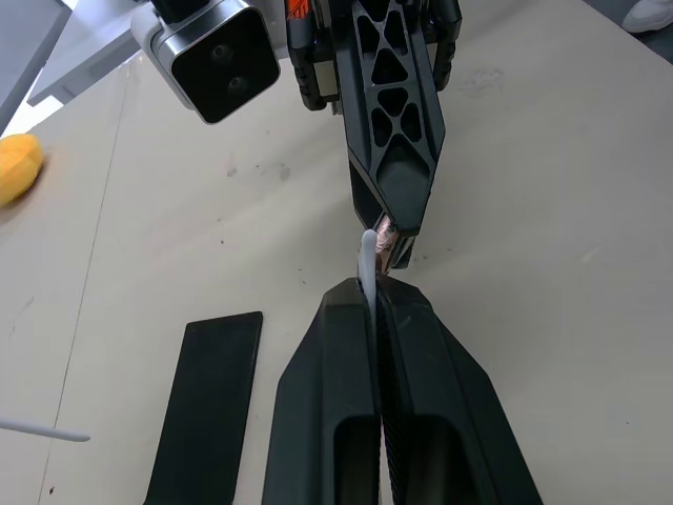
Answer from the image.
The white strap at 367,264 vs the case at 388,240: is the first one nearer the camera?
Answer:
Yes
How far does the camera sit from point 517,247? Measure in cm. Digits only.
Answer:
19.1
is the camera less than 50 cm away from point 484,291
Answer:
Yes
